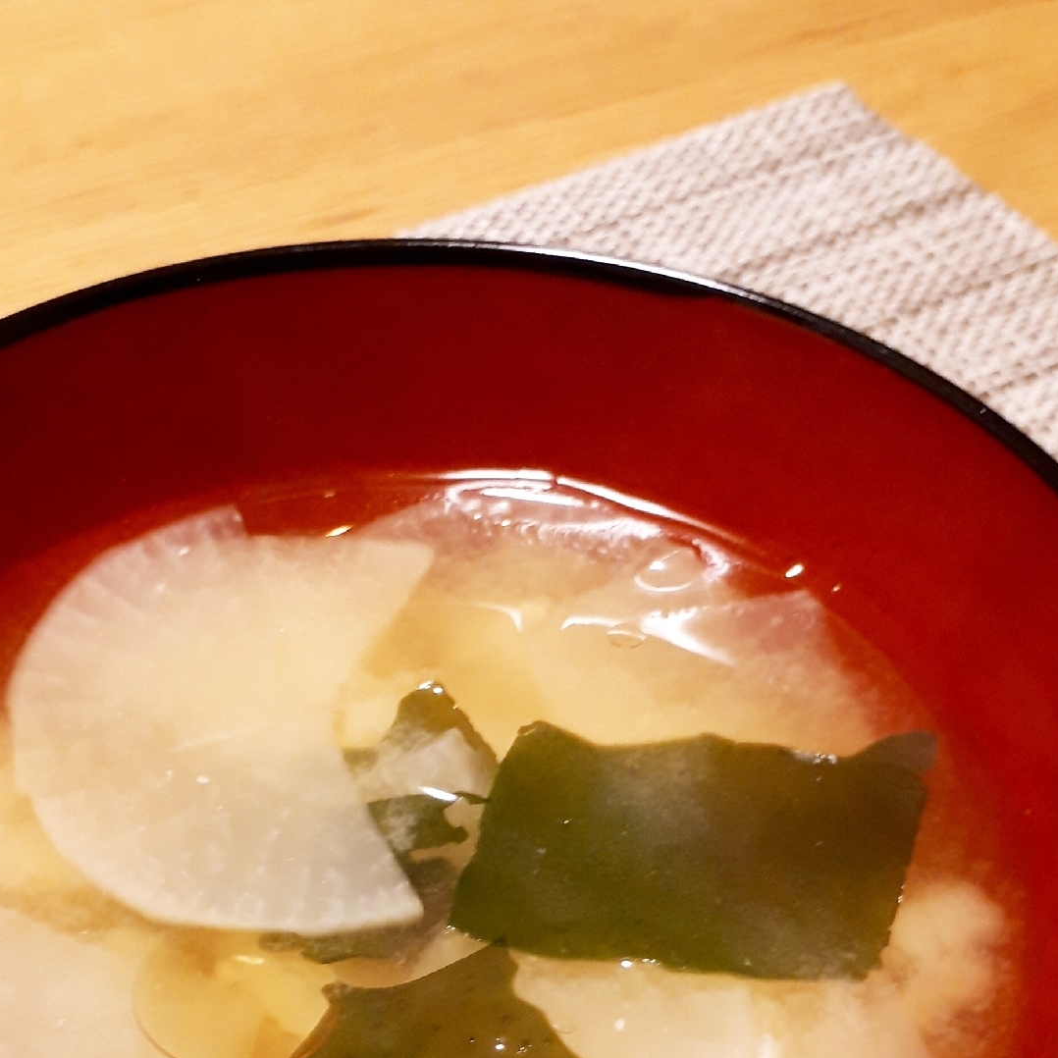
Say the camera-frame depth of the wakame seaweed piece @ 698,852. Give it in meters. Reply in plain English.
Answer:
The estimated depth of the wakame seaweed piece @ 698,852 from the camera is 0.228 m.
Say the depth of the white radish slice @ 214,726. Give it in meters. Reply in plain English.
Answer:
The estimated depth of the white radish slice @ 214,726 from the camera is 0.240 m.
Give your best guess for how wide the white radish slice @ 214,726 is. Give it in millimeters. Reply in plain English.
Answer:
The breadth of the white radish slice @ 214,726 is about 34 mm.
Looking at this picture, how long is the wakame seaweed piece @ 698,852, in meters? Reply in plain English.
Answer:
The actual length of the wakame seaweed piece @ 698,852 is close to 0.035 m.
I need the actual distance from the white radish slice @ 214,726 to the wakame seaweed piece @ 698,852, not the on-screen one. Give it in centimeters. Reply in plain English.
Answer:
The straight-line distance between the white radish slice @ 214,726 and the wakame seaweed piece @ 698,852 is 4.3 cm.
